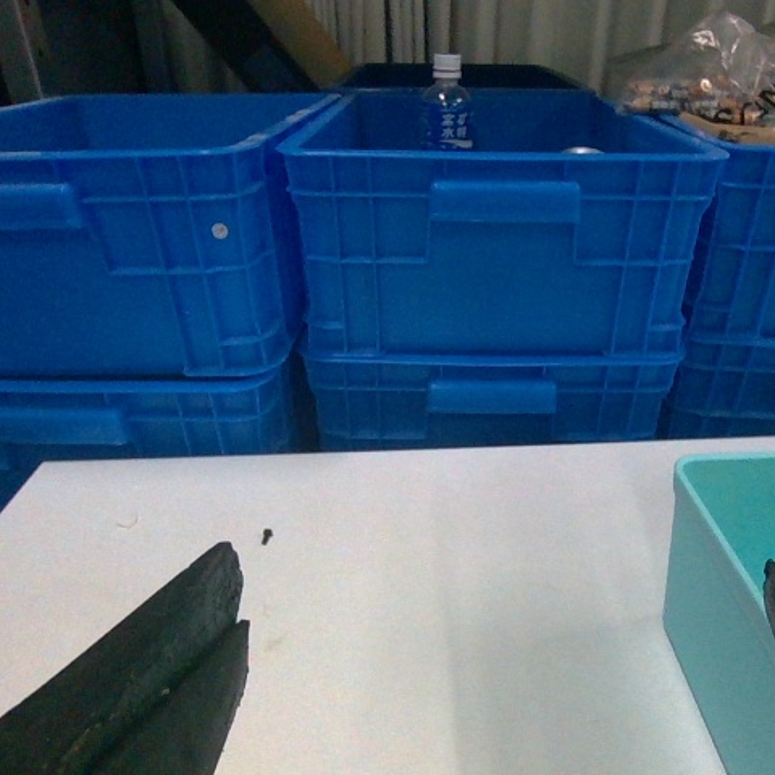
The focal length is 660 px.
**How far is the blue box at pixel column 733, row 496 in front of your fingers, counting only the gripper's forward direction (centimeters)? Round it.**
19

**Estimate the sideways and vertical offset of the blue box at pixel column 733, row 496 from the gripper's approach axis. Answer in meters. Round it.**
0.14 to the right / 0.14 down

